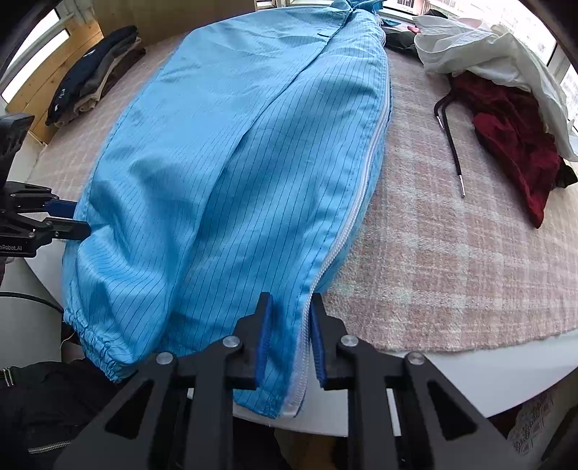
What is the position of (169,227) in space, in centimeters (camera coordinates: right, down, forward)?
(-8.4, -1.0, 14.2)

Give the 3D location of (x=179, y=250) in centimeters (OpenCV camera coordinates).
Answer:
(-7.2, 0.6, 13.5)

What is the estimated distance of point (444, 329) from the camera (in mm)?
127

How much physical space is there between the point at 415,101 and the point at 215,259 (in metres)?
0.280

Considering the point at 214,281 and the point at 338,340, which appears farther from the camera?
the point at 214,281

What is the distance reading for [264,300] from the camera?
4.13 inches

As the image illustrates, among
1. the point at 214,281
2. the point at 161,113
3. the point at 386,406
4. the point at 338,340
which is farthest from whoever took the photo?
the point at 161,113

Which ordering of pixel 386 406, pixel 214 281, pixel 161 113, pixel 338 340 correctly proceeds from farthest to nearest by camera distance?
pixel 161 113 → pixel 214 281 → pixel 338 340 → pixel 386 406

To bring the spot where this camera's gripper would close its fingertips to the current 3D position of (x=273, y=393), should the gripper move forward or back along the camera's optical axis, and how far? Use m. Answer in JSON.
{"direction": "back", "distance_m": 0.029}

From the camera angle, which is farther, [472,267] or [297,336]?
[472,267]

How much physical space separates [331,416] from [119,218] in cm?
22.3

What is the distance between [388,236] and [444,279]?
0.188 ft

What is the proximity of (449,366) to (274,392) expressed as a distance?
5.24 inches

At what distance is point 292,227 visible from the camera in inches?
5.17

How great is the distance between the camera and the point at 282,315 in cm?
10.5

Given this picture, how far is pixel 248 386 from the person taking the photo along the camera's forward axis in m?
0.062

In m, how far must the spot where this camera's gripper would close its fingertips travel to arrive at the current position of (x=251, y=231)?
0.049

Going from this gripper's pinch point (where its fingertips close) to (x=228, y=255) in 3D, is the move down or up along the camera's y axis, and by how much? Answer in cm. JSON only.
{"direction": "up", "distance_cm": 2.8}

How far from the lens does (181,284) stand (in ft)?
0.432

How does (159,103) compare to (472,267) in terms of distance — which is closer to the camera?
(472,267)

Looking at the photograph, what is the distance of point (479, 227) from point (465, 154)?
0.285 feet

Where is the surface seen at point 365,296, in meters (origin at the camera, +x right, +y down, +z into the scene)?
(0.053, 0.038, 0.143)

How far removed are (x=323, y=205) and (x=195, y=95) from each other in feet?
0.659

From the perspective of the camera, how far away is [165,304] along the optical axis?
0.120 m

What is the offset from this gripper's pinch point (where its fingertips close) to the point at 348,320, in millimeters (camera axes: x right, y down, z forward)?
(38, 16, 9)

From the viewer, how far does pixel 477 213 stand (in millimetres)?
150

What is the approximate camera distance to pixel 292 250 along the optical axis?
5.06 inches
